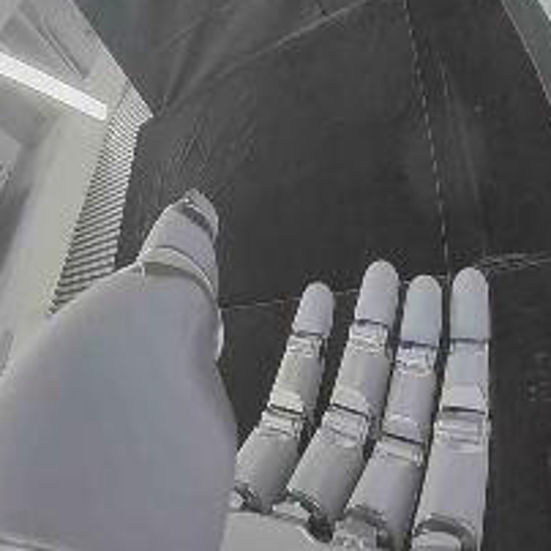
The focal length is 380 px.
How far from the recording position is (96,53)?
2.301 meters

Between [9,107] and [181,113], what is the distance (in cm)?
137.7

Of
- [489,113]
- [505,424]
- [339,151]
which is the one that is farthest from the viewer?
[339,151]

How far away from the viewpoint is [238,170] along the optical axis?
100.7 cm

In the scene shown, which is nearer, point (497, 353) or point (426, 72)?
point (497, 353)

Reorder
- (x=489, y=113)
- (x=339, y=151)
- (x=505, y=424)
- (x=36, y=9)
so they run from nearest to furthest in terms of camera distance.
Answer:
(x=505, y=424), (x=489, y=113), (x=339, y=151), (x=36, y=9)

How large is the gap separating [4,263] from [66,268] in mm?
795

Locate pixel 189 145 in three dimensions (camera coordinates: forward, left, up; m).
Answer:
(1.152, 0.273, 0.343)

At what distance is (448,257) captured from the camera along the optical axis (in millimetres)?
702

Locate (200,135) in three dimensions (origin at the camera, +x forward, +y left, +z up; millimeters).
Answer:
(1148, 235, 370)

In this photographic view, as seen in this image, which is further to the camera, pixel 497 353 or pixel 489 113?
pixel 489 113

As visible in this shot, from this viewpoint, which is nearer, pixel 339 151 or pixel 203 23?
pixel 339 151

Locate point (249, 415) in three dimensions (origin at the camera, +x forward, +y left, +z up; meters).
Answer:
(0.749, 0.050, -0.235)

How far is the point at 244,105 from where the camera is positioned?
1.093 metres

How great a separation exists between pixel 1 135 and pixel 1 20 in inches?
21.53

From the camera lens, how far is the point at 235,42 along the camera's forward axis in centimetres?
115.2

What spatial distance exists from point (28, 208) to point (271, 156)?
166.2 cm

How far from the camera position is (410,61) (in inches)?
33.44

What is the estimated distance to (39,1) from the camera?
1836 millimetres

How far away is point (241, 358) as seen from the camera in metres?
0.810

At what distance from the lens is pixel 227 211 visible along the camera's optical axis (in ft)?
3.186

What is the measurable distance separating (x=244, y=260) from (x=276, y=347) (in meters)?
0.210

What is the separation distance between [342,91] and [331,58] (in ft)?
0.378
